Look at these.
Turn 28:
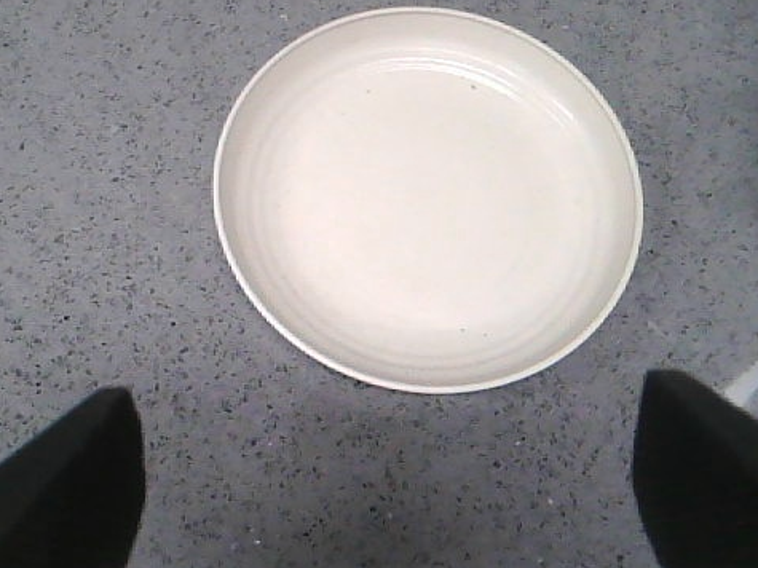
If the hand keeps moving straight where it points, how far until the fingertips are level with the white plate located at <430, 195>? 25.6cm
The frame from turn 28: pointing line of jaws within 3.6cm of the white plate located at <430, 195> nope
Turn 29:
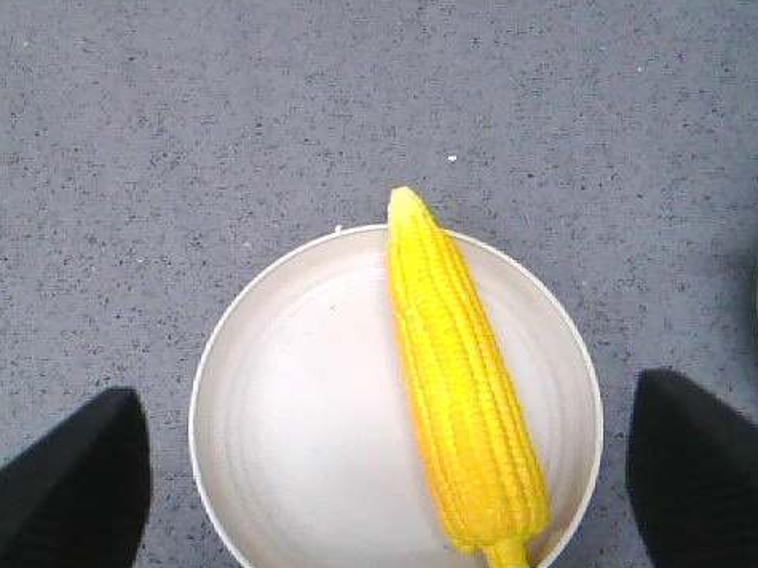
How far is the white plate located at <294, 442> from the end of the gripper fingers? 28.1cm
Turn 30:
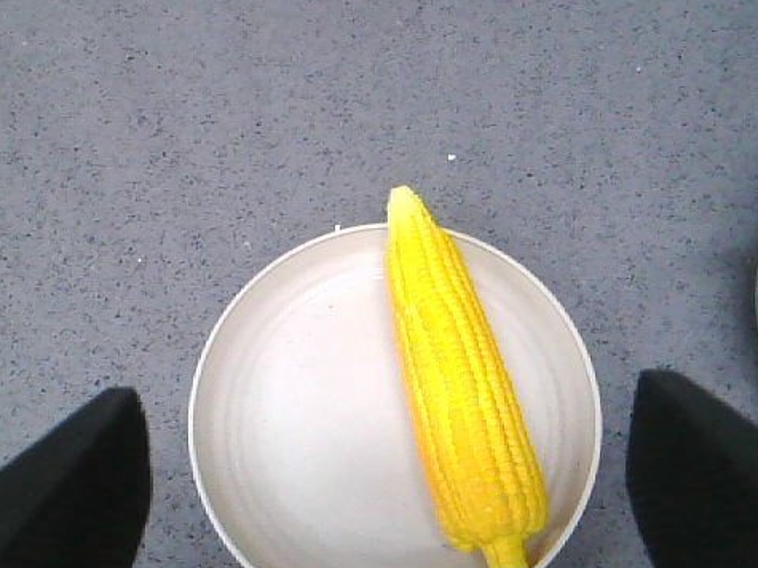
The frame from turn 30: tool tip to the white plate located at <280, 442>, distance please 28.3cm
